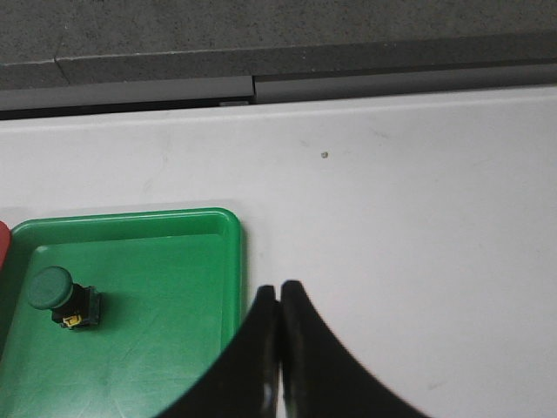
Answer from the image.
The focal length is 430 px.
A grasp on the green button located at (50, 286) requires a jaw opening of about 0.04 metres.
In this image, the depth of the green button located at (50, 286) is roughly 0.36 metres.
